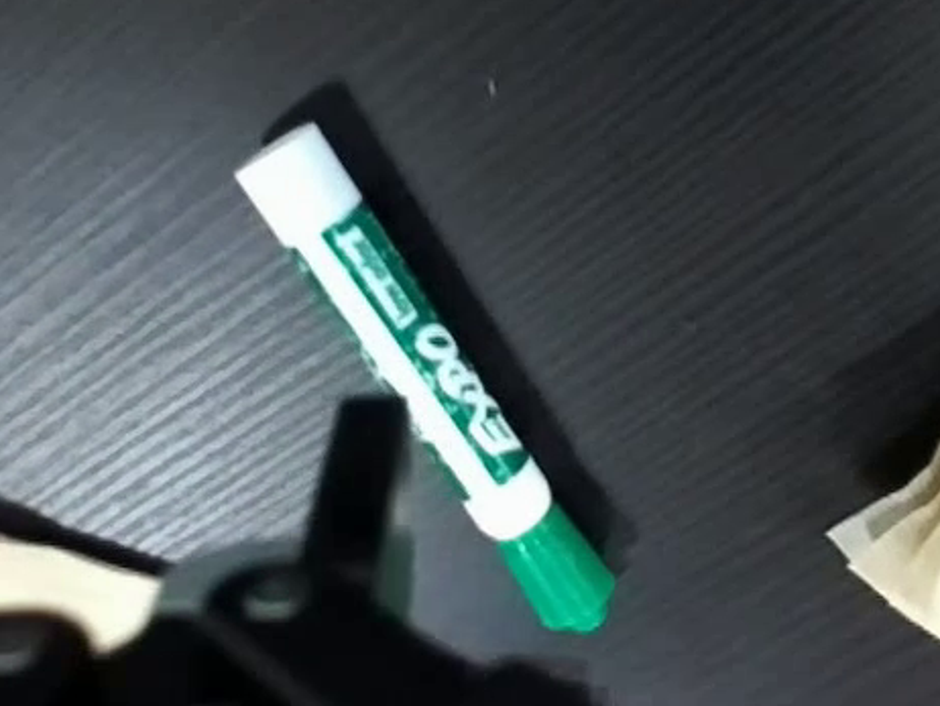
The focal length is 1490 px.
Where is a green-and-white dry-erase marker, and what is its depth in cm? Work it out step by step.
Position in the image: (296, 182)
Edges: (270, 144), (597, 626)
Size in the image = √((597 - 270)² + (626 - 144)²) = 582 px
Real size ≈ 12.1 cm
Distance from the camera = focal length × real size / size in the image = 1490 × 12.1 / 582 = 31.0 cm
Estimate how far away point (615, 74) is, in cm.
28.9
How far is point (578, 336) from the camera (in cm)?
30.8
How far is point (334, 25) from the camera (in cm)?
29.0
